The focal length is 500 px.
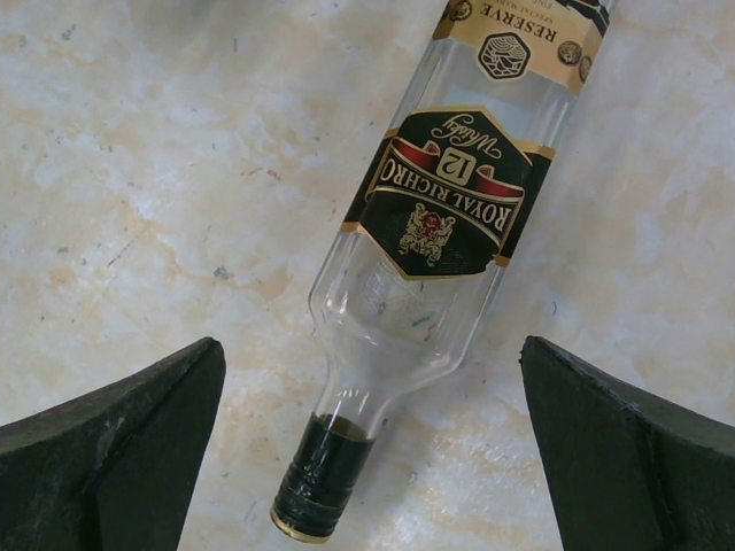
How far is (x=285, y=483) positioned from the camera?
20.6cm

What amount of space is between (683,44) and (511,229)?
0.516ft

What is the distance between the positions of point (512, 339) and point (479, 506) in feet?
0.273

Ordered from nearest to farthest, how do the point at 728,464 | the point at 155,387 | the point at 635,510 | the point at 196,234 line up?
the point at 728,464, the point at 635,510, the point at 155,387, the point at 196,234

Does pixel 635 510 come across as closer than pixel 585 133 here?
Yes

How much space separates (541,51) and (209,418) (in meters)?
0.171

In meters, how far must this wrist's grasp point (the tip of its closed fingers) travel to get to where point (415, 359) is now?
0.041

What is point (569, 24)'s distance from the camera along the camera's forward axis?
18.4 cm

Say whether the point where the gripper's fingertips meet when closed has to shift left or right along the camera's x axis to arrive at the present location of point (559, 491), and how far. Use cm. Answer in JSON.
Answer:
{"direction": "right", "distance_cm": 4.4}

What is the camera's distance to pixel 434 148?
0.603 feet

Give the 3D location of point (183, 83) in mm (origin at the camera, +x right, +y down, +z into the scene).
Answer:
(-96, -101, 263)

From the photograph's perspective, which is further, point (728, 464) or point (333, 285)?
point (333, 285)

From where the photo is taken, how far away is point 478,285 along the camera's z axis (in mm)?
180

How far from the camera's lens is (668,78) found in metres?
0.242

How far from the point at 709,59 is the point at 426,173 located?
0.176 m

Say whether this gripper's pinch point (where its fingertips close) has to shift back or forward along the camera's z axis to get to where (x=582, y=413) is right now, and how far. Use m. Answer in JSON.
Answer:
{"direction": "back", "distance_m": 0.046}

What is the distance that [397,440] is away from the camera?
0.243m

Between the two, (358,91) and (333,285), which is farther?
(358,91)

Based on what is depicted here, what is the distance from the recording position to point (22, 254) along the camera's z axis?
0.870 feet

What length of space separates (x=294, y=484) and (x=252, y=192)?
14.2cm

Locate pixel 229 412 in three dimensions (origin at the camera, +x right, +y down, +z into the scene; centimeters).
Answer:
(-6.9, 6.9, 25.1)

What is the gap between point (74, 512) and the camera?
0.251ft

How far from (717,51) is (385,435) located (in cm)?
25.4

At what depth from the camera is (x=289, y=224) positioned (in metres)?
0.254

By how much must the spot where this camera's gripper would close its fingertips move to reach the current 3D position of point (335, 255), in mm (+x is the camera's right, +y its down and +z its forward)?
(-13, -29, 39)

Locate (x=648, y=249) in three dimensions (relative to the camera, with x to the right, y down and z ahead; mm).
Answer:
(138, -13, 238)

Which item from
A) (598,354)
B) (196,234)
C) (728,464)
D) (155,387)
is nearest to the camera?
(728,464)
